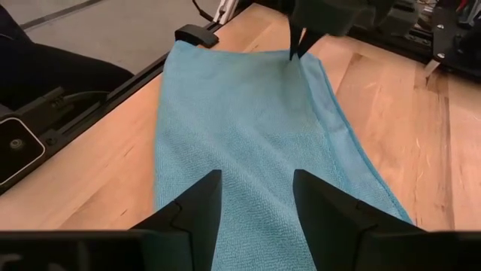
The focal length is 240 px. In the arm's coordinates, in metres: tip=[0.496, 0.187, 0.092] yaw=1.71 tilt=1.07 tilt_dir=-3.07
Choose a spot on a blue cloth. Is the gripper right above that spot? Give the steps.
Blue cloth: pixel (252, 123)
Spot straight below the gripper: (238, 244)
Offset right in the image ≈ 0.015 m
Offset up in the image ≈ 0.122 m
Image right, in the arm's axes = (cos(yaw), sin(yaw)) = (cos(1.71), sin(1.71)) = (-0.139, 0.990)
Image up, in the arm's axes = (-sin(yaw), cos(yaw)) = (-0.990, -0.139)
Move = offset right · image right + offset up · image up = 0.015 · (-0.139, 0.990) + 0.122 · (-0.990, -0.139) = (-0.123, -0.002) m
New position = tip + move = (0.496, 0.187) + (-0.123, -0.002) = (0.373, 0.185) m
Length of the move = √((-0.123)² + (-0.002)²) = 0.123 m
Lined up (within 0.02 m)? 0.123 ≥ 0.02, so no
